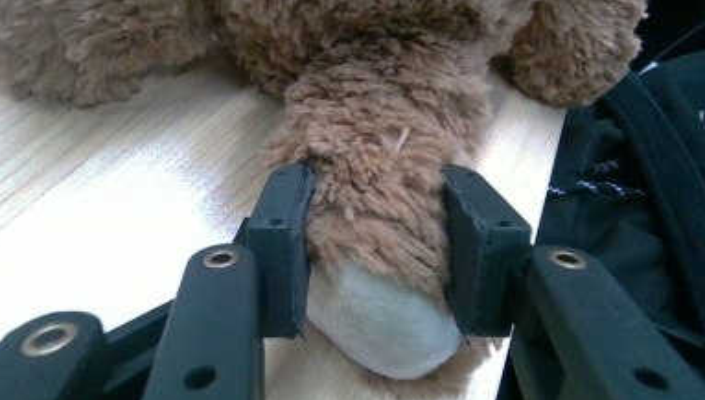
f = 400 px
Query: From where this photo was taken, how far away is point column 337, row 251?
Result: 3.5 in.
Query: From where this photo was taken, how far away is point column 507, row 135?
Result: 7.5 in.
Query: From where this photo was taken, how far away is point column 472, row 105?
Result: 4.5 in.
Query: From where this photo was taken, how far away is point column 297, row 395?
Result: 4.5 in.
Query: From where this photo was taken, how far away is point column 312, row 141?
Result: 3.9 in.
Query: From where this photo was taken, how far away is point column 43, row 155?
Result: 4.9 in.
